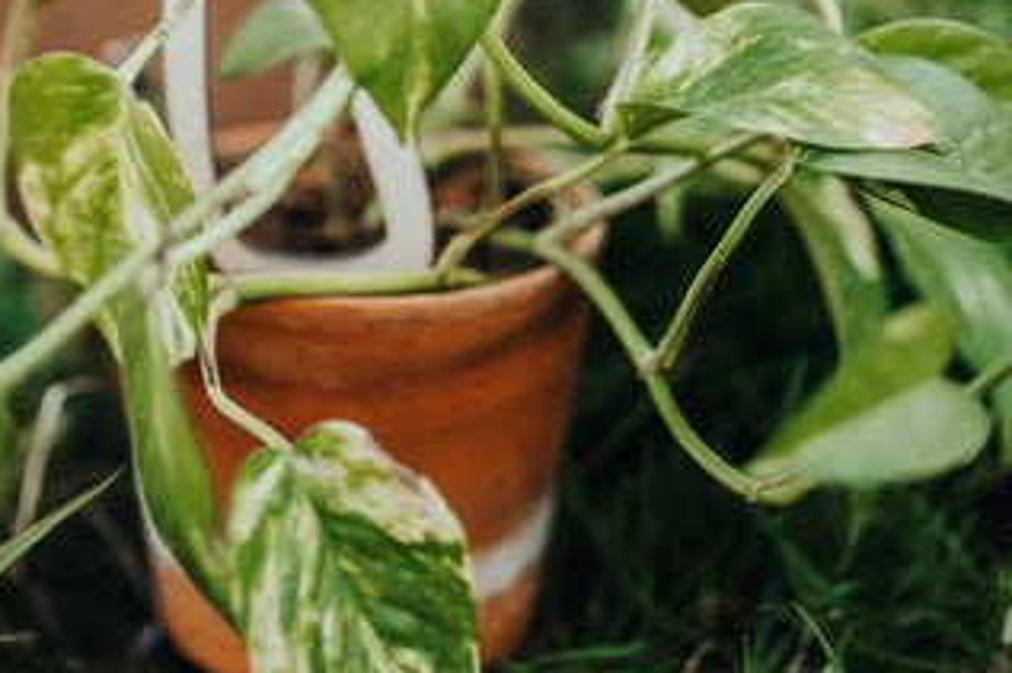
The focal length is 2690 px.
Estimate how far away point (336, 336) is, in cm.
66.6
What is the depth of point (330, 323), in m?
0.665
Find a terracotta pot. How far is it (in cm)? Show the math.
Location: (419, 409)
Edges: (151, 537), (579, 355)
Size in the image = √((579 - 151)² + (537 - 355)²) = 465 px
Physical size ≈ 11.8 cm
Distance from the camera = focal length · physical size / size in the image = 2690 · 11.8 / 465 = 68.3 cm
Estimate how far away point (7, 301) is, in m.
0.846
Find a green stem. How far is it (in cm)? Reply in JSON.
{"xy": [189, 228], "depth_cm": 58.2}
